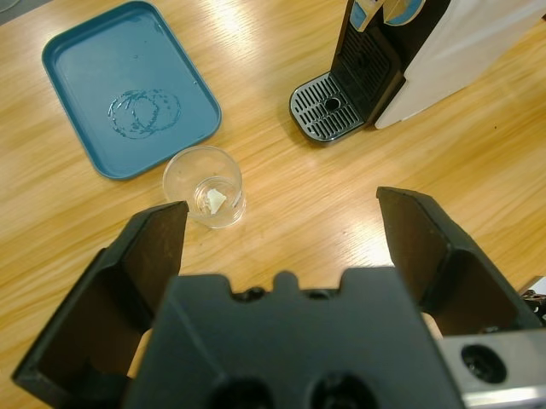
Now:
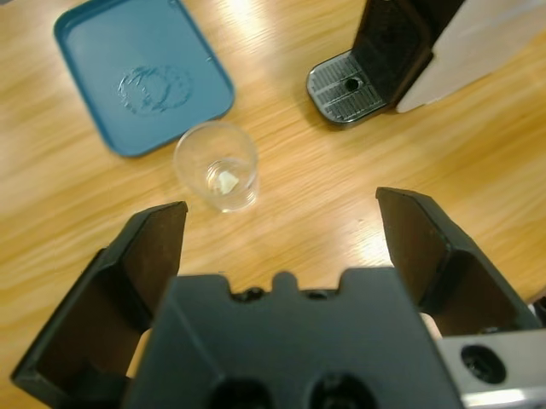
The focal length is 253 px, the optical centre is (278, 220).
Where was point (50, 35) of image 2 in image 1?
[39, 60]
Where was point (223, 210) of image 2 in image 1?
[212, 228]
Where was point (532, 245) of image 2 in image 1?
[508, 250]
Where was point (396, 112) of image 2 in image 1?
[374, 129]
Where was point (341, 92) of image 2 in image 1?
[323, 112]
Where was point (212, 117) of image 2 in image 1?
[200, 138]
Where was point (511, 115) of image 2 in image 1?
[484, 126]
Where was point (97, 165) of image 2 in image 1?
[89, 188]
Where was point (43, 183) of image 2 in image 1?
[37, 208]
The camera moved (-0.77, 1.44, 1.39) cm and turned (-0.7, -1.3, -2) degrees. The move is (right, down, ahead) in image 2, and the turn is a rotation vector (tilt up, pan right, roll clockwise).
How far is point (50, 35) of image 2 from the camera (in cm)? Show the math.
Match in image 1: (39, 60)
Lens distortion: too large to triangulate
Estimated depth ≈ 32.5 cm
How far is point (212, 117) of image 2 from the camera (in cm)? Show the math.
Match in image 1: (200, 138)
Lens distortion: small
With the camera's turn undone = (200, 138) rotated by (0.7, 1.3, 2) degrees = (209, 133)
Disparity in y = 133 − 117 = 16 px
Pixels from centre = 133 − 220 = -87 px
Depth = (focal length × move down − pixels from centre × move ahead) ÷ disparity = (253 × 1.44 − (-87) × 1.39) ÷ 16 = (364.32 − (-120.93)) ÷ 16 = 485.25 ÷ 16 = 30.3 cm
